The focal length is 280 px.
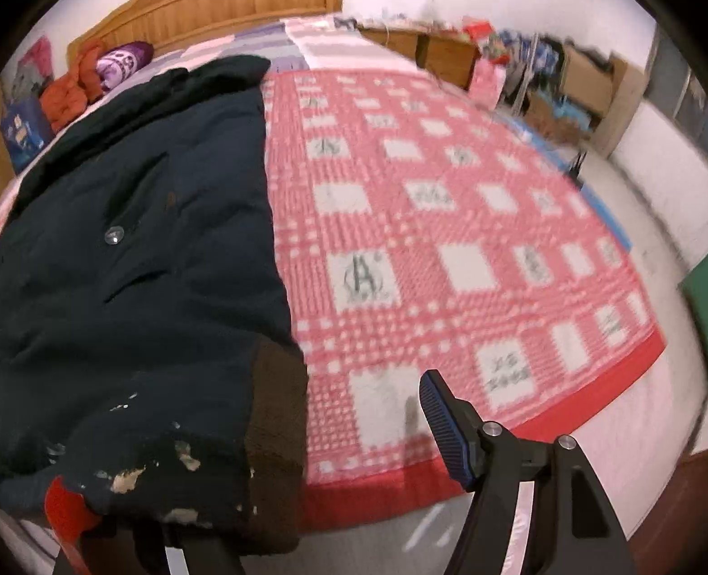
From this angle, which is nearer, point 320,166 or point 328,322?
point 328,322

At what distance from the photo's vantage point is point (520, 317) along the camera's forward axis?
17.4cm

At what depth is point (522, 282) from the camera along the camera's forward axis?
191mm

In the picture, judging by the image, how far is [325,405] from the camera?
134 millimetres

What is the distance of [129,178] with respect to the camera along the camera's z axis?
185mm

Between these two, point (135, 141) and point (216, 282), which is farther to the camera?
point (135, 141)

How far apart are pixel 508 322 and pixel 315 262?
138mm

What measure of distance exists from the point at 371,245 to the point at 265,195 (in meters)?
0.081

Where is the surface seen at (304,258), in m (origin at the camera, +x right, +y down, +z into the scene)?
(-0.032, -0.019, 0.178)

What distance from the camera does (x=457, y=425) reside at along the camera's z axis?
72 millimetres

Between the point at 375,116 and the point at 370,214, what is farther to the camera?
the point at 375,116

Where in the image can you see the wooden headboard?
(197, 18)

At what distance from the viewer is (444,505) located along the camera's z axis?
0.110 meters

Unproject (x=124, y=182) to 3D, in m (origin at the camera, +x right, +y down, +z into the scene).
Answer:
(-0.215, -0.104, 0.182)

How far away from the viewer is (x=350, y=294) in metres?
0.168

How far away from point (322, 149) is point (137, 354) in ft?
0.780

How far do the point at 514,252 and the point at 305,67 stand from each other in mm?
603

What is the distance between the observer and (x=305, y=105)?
32.4cm
